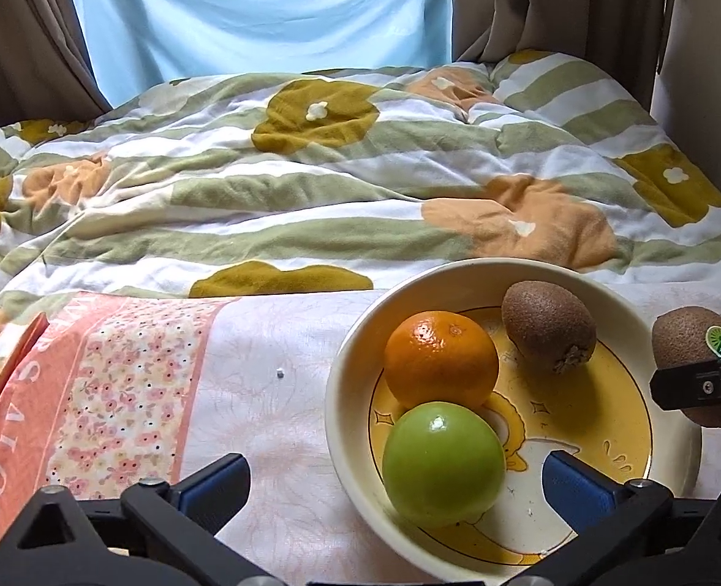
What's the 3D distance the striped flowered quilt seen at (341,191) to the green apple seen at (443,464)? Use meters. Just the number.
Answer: 0.593
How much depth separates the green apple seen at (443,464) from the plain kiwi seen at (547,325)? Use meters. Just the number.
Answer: 0.054
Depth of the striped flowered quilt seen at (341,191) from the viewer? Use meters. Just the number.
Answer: 0.717
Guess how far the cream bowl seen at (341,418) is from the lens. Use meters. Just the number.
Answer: 0.214
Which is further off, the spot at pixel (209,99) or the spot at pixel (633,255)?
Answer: spot at pixel (209,99)
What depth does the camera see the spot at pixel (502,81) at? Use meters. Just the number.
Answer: 1.022
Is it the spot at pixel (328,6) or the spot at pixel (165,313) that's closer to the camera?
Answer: spot at pixel (165,313)
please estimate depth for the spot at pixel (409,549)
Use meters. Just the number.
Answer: 0.164
